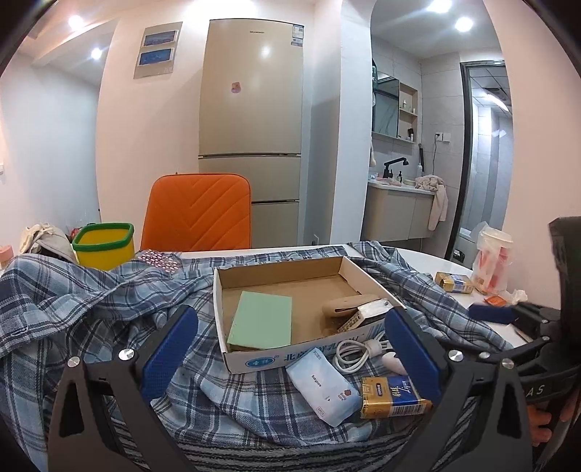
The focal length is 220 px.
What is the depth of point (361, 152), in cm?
125.4
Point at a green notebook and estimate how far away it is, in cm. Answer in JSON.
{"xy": [261, 320], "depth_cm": 25.7}
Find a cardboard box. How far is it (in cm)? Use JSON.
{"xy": [291, 349], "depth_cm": 21.5}
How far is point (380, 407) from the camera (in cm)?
13.8
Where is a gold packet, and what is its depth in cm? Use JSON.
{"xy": [392, 399], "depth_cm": 14.4}
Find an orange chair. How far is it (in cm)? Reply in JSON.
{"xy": [198, 214], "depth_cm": 56.7}
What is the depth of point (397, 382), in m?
0.173
